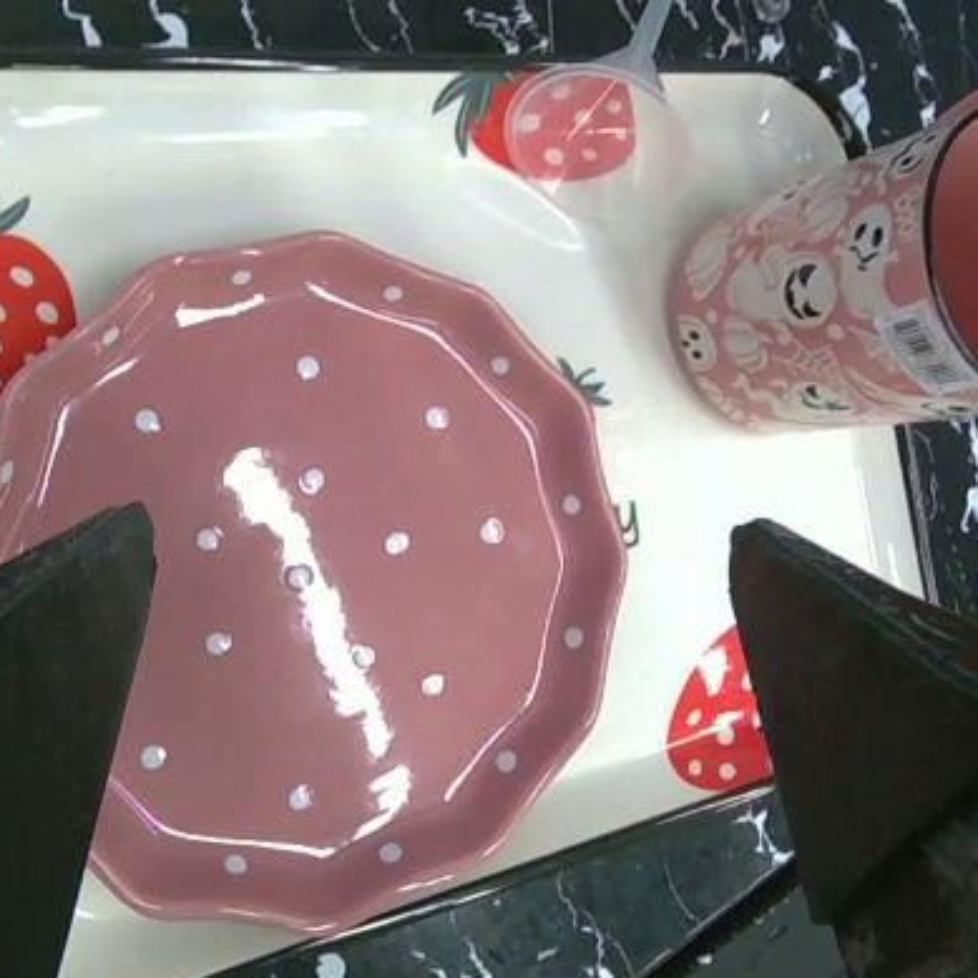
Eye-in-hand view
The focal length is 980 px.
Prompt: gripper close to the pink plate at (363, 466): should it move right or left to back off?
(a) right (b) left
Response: a

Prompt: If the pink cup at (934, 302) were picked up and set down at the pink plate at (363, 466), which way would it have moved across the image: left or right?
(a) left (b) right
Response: a

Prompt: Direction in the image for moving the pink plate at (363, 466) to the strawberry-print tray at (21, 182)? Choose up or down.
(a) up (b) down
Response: a

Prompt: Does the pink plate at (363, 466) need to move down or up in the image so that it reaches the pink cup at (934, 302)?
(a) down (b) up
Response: b

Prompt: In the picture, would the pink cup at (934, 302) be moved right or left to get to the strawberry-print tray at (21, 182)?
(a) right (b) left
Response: b

